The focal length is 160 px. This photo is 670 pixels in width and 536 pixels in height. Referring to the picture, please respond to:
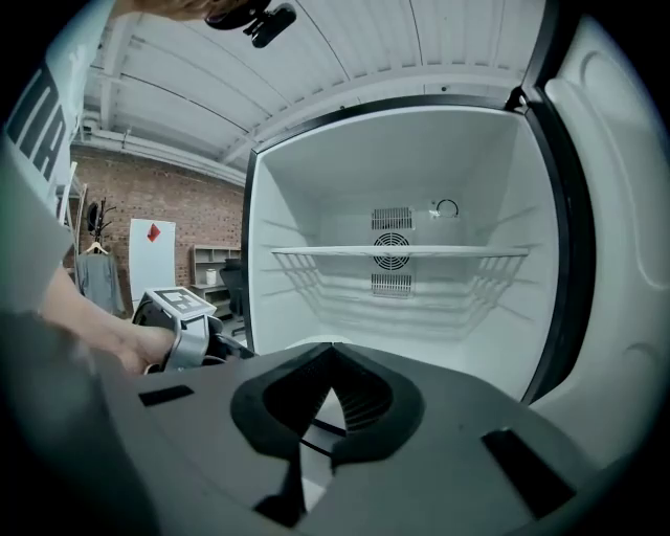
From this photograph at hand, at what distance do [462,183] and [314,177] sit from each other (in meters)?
0.275

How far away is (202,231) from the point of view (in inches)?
85.27

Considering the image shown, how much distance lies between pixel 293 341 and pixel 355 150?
363mm

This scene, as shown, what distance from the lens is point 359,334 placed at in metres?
0.372

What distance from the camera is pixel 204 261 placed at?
7.024ft

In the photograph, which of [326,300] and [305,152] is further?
[326,300]

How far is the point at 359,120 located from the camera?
5.82 inches

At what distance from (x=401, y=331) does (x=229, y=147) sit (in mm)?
3252

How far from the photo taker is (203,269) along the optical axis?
83.63 inches

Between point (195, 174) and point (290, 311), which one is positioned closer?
point (290, 311)

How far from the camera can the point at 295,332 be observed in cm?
31.6

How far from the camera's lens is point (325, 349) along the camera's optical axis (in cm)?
9.4

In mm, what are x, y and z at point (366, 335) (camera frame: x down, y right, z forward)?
(168, 84, 365)

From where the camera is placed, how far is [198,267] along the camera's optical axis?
2.047 meters

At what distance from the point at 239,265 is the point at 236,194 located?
1.564 metres

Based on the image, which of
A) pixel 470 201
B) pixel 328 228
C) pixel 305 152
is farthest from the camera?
pixel 328 228

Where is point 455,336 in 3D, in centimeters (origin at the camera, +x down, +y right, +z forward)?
(15.3, 27.0, 27.9)

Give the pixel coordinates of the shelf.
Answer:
[398, 251]
